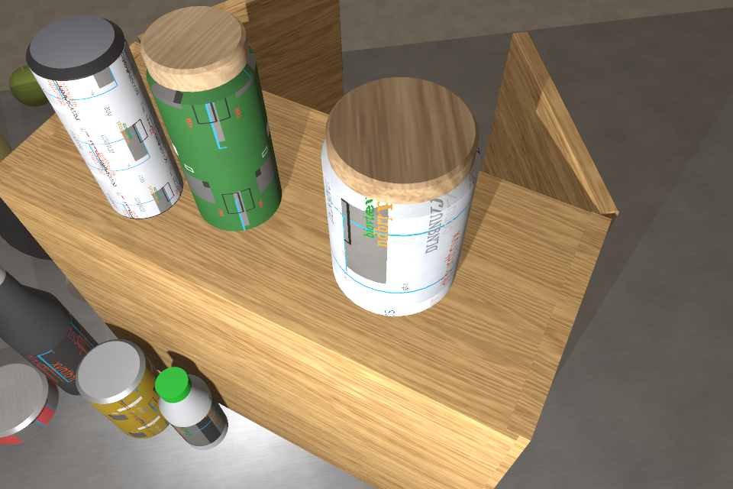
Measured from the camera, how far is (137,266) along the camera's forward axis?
1.422 feet

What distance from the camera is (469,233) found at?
422 millimetres

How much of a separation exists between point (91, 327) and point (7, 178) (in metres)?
0.332

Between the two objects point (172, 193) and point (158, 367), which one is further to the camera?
point (158, 367)

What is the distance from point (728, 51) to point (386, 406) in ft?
3.099

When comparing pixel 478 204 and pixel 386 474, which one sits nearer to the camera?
pixel 478 204

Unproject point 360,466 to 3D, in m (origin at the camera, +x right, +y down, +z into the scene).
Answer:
(-0.006, 0.215, 0.590)

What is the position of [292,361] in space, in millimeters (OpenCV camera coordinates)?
(-53, 83, 432)

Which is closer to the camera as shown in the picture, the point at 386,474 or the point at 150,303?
the point at 150,303

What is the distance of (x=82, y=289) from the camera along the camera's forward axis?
572 mm

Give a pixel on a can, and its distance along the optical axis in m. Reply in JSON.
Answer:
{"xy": [107, 112], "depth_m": 0.346}

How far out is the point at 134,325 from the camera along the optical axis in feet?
1.917

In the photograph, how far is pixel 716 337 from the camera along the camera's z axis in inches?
28.62

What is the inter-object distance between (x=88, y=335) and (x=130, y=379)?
123 millimetres

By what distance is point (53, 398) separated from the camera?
26.63 inches

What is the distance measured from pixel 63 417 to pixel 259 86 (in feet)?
1.699

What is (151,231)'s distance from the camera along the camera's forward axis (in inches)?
16.75

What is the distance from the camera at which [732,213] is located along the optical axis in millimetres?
827
